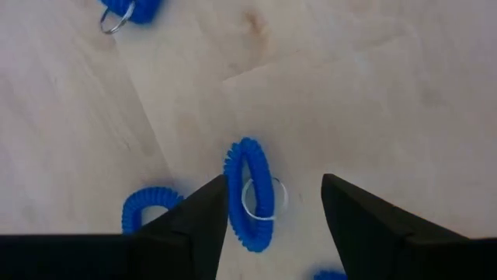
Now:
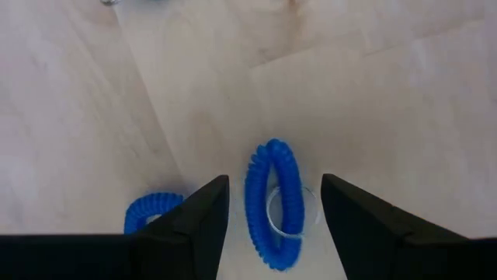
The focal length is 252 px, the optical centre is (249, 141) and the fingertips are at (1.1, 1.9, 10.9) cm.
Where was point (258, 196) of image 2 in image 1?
[235, 186]
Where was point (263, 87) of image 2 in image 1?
[234, 95]
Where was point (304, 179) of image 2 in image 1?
[272, 170]
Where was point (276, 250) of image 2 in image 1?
[252, 234]
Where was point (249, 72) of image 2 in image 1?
[222, 83]
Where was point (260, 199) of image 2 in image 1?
[237, 189]
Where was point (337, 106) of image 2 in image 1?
[296, 109]
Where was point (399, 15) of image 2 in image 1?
[338, 33]
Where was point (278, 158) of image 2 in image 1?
[250, 153]
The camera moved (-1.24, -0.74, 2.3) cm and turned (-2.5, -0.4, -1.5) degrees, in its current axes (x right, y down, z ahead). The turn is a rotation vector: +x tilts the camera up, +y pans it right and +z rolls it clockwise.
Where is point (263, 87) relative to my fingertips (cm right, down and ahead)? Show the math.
In image 1: (234, 95)
Lens distortion: small
With the camera's turn undone = (234, 95) rotated by (2.5, 0.4, 1.5) degrees = (237, 83)
Shift in x = 237 - 263 = -26 px
Pixels from centre = 237 - 249 = -12 px
Depth = (focal length * move right - pixels from centre * move ahead) / shift = (252 * (-1.24) - (-12) * 2.3) / (-26) = (-312.48 - (-27.6)) / (-26) = -284.88 / (-26) = 11.0 cm
Right of the camera = (x - centre x) * depth / focal length = (263 - 249) * 11.0 / 252 = 0.6 cm
Down from the camera = (y - centre y) * depth / focal length = (87 - 141) * 11.0 / 252 = -2.4 cm
From the fingertips = (right, down, depth) - fingertips = (0.6, -2.4, 11.0) - (1.1, 1.9, 10.9) = (-0.5, -4.3, 0.1) cm
Between the fingers? no
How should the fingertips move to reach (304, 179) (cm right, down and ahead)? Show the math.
In image 1: (272, 170)
Lens distortion: small
With the camera's turn undone = (272, 170) rotated by (2.5, 0.4, 1.5) degrees = (273, 160)
Shift in x = 273 - 304 = -31 px
Pixels from centre = 273 - 249 = 24 px
Depth = (focal length * move right - pixels from centre * move ahead) / shift = (252 * (-1.24) - 24 * 2.3) / (-31) = (-312.48 - 55.2) / (-31) = -367.68 / (-31) = 11.9 cm
Right of the camera = (x - centre x) * depth / focal length = (304 - 249) * 11.9 / 252 = 2.6 cm
Down from the camera = (y - centre y) * depth / focal length = (179 - 141) * 11.9 / 252 = 1.8 cm
From the fingertips = (right, down, depth) - fingertips = (2.6, 1.8, 11.9) - (1.1, 1.9, 10.9) = (1.5, -0.1, 1.0) cm
Between the fingers? maybe
